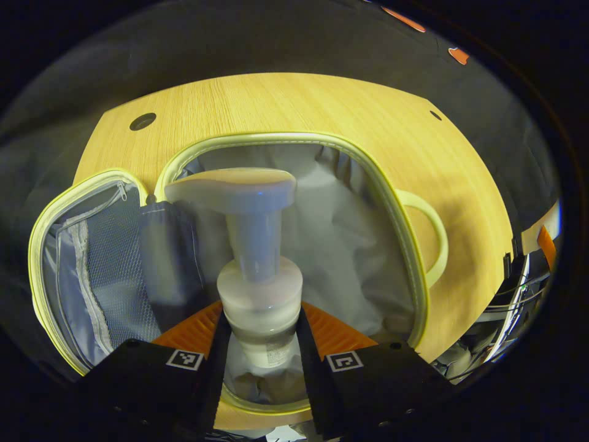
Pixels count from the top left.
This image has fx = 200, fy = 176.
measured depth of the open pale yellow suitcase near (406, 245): 18.0 cm
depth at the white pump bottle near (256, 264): 8.4 cm
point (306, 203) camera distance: 23.3 cm
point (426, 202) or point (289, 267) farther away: Point (426, 202)
